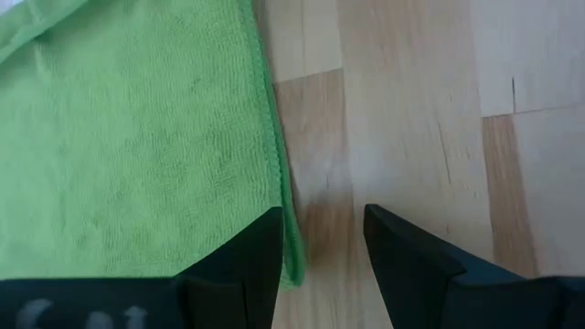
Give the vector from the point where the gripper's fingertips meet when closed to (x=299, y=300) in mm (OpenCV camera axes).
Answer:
(-9, 33, 5)

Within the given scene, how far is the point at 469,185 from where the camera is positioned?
0.088 m

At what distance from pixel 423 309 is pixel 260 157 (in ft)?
0.262

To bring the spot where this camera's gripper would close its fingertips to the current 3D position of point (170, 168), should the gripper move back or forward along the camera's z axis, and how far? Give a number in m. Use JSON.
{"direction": "forward", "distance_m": 0.031}

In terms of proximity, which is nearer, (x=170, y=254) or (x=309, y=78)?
(x=309, y=78)

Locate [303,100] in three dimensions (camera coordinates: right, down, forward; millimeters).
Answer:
(3, -25, 111)

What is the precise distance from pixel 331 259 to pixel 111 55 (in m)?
0.151

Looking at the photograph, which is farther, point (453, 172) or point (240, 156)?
point (240, 156)

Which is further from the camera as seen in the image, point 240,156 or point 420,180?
point 240,156

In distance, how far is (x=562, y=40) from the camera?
7.8 cm

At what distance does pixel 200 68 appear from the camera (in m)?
0.135

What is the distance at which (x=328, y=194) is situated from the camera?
0.108m

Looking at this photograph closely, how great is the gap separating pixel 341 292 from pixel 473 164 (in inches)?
2.45

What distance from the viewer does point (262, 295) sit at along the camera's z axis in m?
0.072

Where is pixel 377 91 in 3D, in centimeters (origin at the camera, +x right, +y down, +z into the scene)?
(2.7, -2.6, 9.9)

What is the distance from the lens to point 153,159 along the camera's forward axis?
14.4 centimetres

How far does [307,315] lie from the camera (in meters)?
0.114

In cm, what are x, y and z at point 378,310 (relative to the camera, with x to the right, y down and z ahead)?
(2.9, 5.0, 10.2)

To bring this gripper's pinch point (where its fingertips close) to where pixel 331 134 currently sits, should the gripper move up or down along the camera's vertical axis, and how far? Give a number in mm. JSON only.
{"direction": "up", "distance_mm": 31}

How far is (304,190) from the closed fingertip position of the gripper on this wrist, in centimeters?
1.3

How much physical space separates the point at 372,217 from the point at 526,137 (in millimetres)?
49

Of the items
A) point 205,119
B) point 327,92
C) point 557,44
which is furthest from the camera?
point 205,119

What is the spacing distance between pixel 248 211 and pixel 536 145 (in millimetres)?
99

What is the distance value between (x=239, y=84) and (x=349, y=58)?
0.164 feet

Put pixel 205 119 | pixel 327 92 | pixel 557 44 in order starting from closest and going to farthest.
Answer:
pixel 557 44 → pixel 327 92 → pixel 205 119

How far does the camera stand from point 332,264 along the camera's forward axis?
109 millimetres

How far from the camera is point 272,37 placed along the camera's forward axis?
11.8 centimetres
